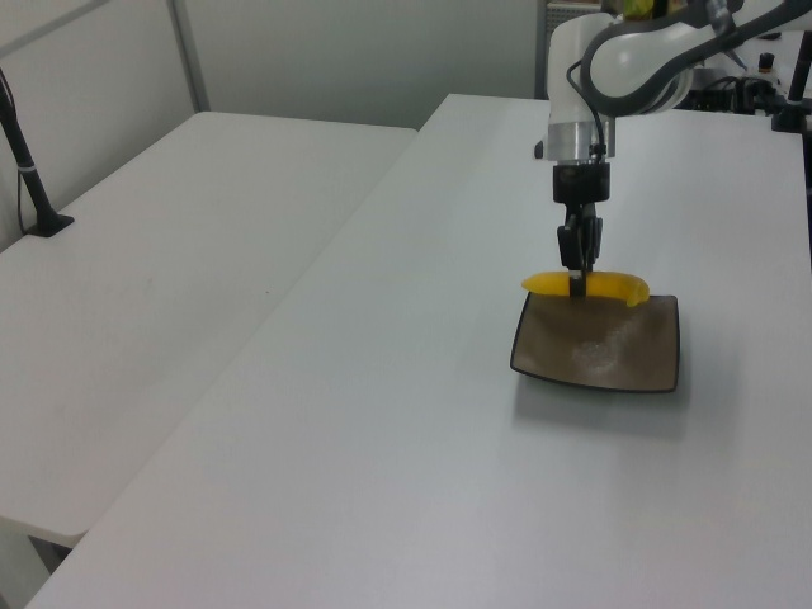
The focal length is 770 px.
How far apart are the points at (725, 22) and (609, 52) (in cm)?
12.1
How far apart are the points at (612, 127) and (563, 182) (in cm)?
9.2
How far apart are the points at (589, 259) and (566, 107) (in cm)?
21.4
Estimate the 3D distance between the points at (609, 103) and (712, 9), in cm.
14.0
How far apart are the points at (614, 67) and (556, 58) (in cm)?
14.5
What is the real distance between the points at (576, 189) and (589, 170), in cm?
2.9
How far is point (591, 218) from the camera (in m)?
1.03
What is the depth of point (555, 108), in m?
1.01
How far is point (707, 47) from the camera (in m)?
0.83
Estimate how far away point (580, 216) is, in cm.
101.6
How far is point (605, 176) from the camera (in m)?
1.02
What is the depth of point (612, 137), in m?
1.01
